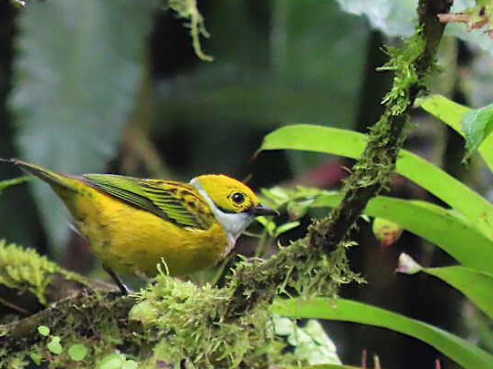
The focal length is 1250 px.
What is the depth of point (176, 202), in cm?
64.3
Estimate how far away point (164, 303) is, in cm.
50.6
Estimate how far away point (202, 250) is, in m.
0.639
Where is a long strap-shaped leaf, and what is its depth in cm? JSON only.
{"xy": [454, 352], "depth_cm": 56.5}
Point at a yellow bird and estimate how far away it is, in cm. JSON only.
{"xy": [155, 218], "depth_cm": 63.4}
